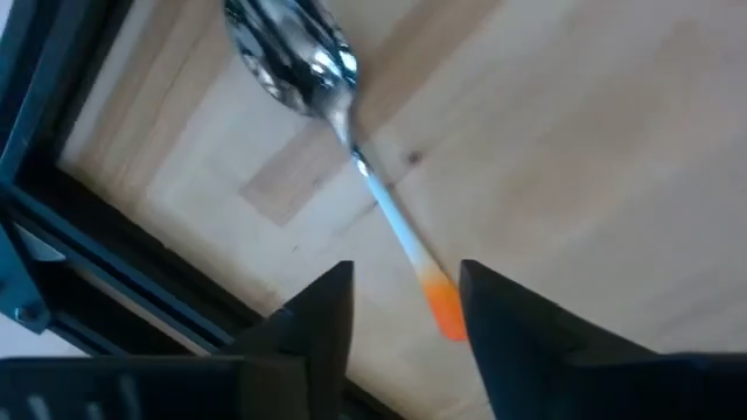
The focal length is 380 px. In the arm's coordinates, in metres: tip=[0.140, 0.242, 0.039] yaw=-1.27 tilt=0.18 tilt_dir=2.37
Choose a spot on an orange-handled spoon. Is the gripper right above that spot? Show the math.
Orange-handled spoon: at (398, 223)
Going straight down, the gripper lands at: (420, 213)
Gap right in the picture ≈ -0.008 m
Gap up in the picture ≈ -0.005 m
Picture right, in the arm's axes = (cos(yaw), sin(yaw)) = (cos(-1.27), sin(-1.27)) = (0.296, -0.955)
Picture up, in the arm's axes = (-sin(yaw), cos(yaw)) = (0.955, 0.296)
Move = gap right × picture right + gap up × picture up = -0.008 × (0.296, -0.955) + (-0.005) × (0.955, 0.296) = (-0.007, 0.006) m
New position = tip + move = (0.140, 0.242) + (-0.007, 0.006) = (0.133, 0.248) m
Length of the move = √((-0.007)² + 0.006²) = 0.009 m
Lined up (within 0.02 m)? 0.009 < 0.02, so yes
